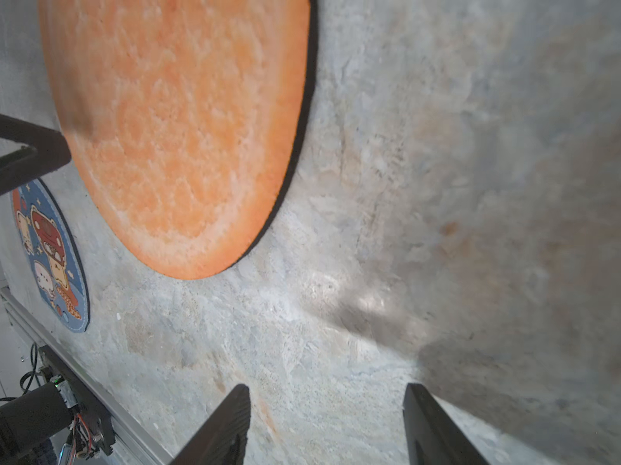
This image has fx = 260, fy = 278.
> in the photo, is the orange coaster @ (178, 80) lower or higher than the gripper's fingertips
Higher.
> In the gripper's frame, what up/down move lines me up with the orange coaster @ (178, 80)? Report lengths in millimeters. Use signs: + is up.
97
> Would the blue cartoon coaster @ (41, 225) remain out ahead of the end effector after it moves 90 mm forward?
Yes.
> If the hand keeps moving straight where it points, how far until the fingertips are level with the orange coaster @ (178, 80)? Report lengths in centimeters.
7.5
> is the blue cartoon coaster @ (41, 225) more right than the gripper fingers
No.
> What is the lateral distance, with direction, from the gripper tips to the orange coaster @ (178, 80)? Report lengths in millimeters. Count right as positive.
-70
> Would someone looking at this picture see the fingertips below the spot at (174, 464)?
No.
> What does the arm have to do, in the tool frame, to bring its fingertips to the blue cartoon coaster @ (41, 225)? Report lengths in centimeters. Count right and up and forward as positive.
(-31.9, -2.4, 20.1)
